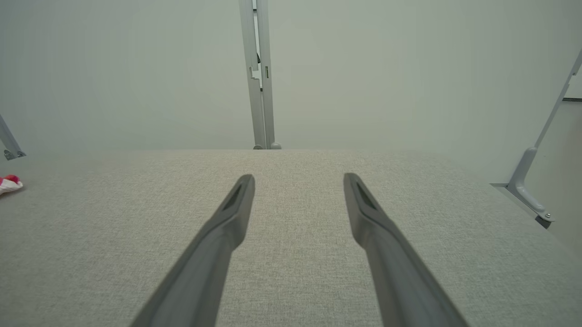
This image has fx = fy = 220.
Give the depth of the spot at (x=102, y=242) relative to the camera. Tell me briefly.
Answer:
The range from the camera to the spot at (x=102, y=242) is 249 millimetres.
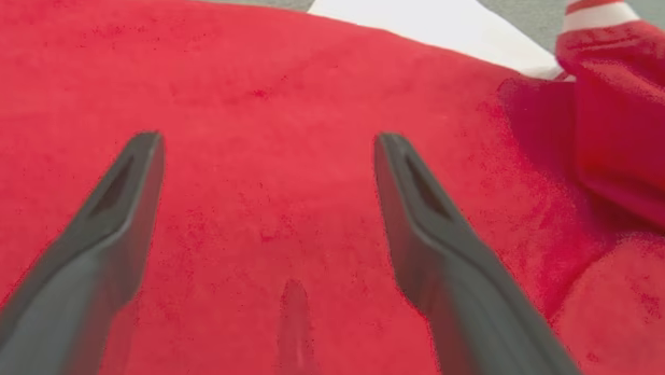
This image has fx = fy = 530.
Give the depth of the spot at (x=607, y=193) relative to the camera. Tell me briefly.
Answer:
The range from the camera to the spot at (x=607, y=193) is 196 millimetres.
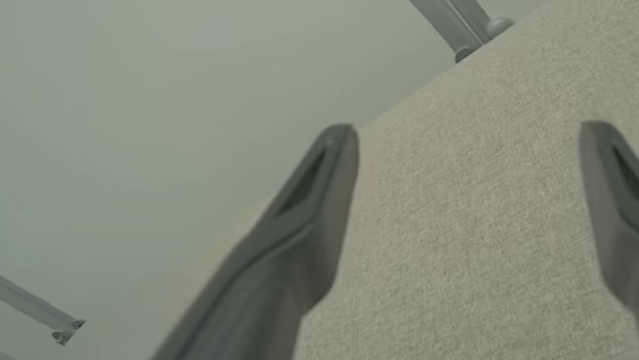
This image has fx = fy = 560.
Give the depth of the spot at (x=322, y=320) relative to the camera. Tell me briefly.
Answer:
The range from the camera to the spot at (x=322, y=320) is 347 millimetres.
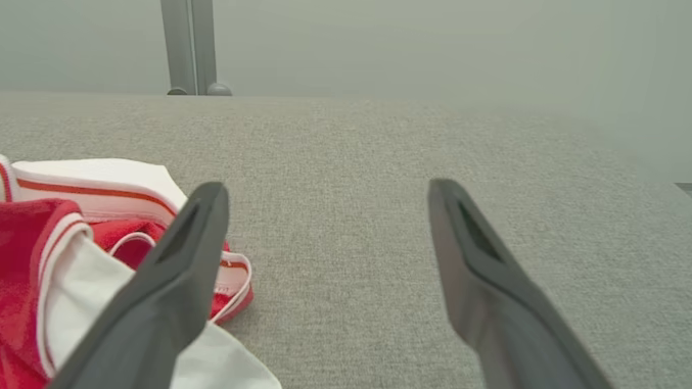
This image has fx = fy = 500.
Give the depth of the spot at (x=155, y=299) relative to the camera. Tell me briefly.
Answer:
The range from the camera to the spot at (x=155, y=299) is 74 millimetres.
